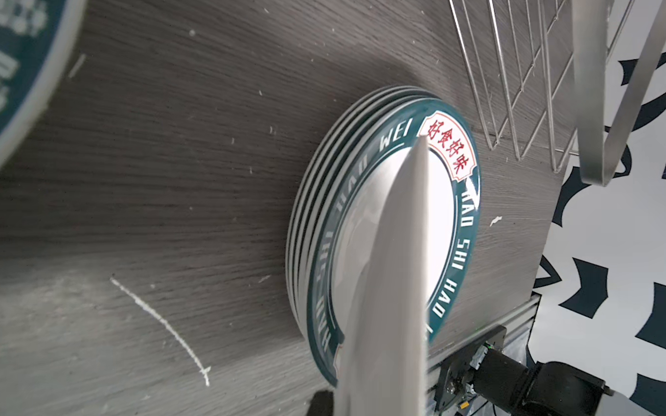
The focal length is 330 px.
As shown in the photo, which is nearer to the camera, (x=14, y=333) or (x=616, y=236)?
(x=14, y=333)

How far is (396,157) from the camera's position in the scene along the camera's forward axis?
18.8 cm

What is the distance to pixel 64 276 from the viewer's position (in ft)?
0.421

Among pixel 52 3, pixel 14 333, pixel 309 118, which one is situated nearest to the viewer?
pixel 52 3

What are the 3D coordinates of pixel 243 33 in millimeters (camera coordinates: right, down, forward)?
(-40, -73, 153)

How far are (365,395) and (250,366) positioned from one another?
150mm

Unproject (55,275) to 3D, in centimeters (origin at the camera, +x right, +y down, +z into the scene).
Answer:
(-10.3, 2.4, 12.6)

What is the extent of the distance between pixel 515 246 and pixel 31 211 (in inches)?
21.06

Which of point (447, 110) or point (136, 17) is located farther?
point (447, 110)

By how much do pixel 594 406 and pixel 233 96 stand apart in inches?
18.18

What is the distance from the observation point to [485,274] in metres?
0.427

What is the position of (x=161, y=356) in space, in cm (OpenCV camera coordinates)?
(-8.2, 6.7, 15.9)

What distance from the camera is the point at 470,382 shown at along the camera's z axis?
0.432 meters

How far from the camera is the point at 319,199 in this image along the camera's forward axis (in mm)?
159

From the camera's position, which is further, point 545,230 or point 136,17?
point 545,230

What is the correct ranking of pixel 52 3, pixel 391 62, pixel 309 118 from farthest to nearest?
pixel 391 62 → pixel 309 118 → pixel 52 3

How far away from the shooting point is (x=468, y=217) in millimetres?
264

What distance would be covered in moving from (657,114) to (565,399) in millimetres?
506

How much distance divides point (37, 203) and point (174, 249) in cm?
4.9

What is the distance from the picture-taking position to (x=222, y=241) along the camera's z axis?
0.550 feet

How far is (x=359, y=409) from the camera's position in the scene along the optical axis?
0.069 meters

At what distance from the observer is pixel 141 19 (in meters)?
0.128

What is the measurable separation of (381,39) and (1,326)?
0.726ft
